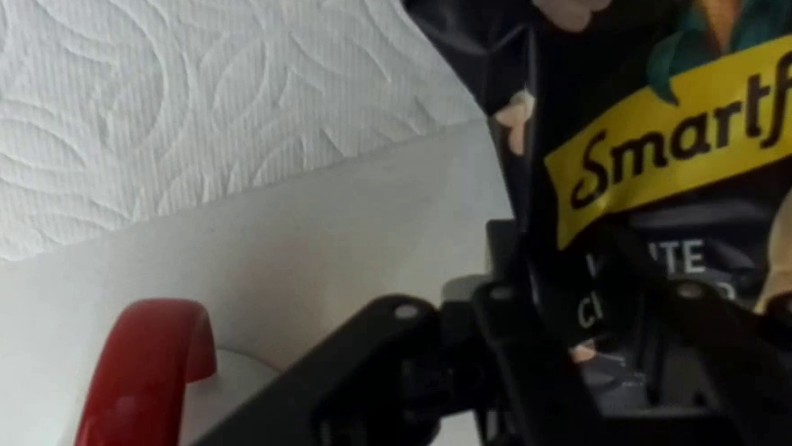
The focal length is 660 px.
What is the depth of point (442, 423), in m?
0.229
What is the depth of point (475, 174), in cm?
19.2
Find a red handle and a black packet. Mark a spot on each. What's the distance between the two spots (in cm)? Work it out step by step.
Red handle: at (142, 397), depth ≈ 11.6 cm
Black packet: at (717, 120), depth ≈ 15.4 cm
Offset across the image ≈ 12.8 cm
Depth offset = 15.4 − 11.6 = 3.8 cm
Total distance = √(offset across the image² + depth offset²) = √(12.8² + 3.8²) = 13.4 cm
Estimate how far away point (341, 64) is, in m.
0.172
